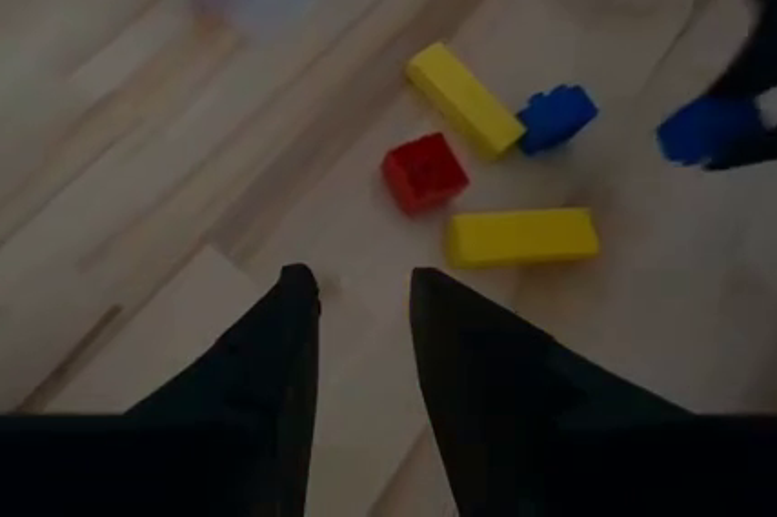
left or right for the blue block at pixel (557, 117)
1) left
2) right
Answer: 2
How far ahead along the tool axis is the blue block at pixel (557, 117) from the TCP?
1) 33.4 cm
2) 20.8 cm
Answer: 2
